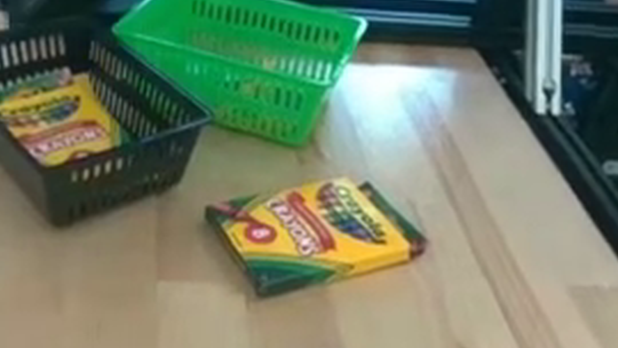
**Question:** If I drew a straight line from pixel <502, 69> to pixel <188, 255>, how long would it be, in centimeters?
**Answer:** 36.8 centimeters

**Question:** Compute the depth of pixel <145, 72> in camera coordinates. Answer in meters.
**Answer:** 0.468 meters

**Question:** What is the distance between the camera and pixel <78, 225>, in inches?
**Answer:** 16.2 inches

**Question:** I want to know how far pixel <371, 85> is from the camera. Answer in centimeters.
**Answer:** 61.2 centimeters

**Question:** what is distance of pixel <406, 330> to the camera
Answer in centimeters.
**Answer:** 39.1 centimeters

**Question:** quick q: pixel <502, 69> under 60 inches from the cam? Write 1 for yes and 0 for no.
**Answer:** 1

